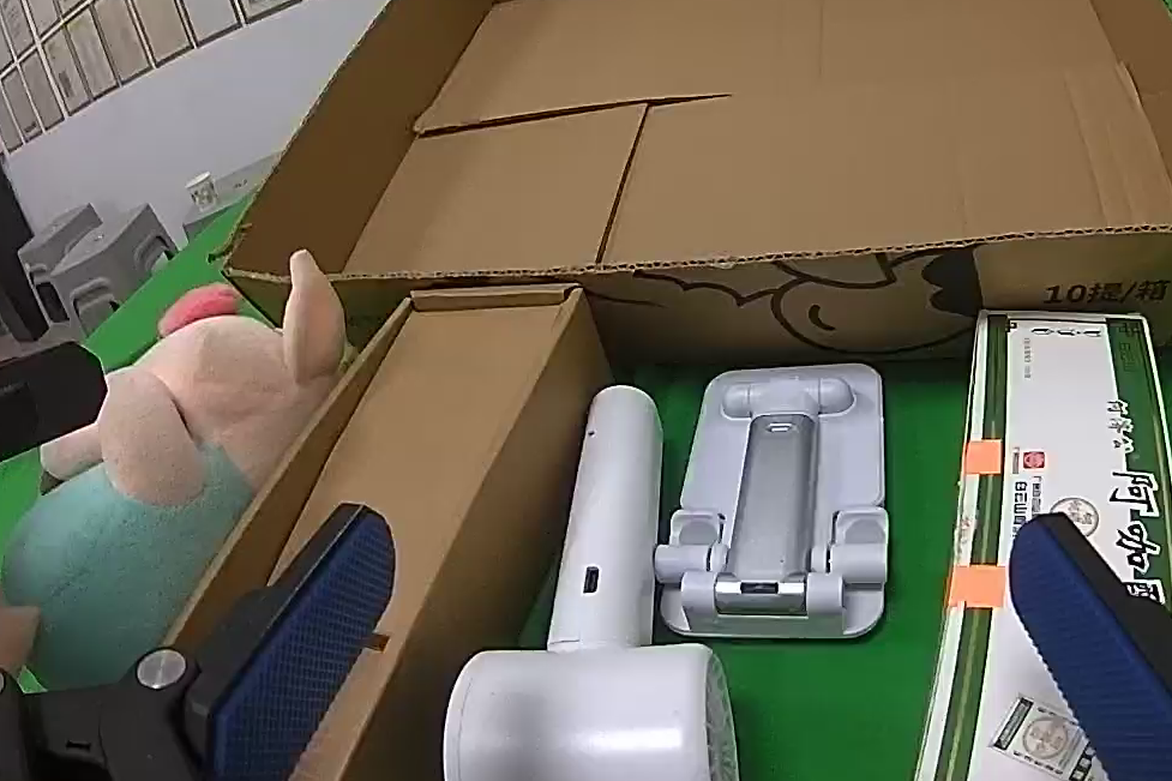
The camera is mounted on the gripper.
Carrying the white folding phone stand at (776, 533) to the white hair dryer means a horizontal move to the left in the frame.
In image terms, the vertical direction the white hair dryer must move to reach the white folding phone stand at (776, 533) is up.
Pushing the white hair dryer to the white folding phone stand at (776, 533) moves it, in depth from the camera, farther
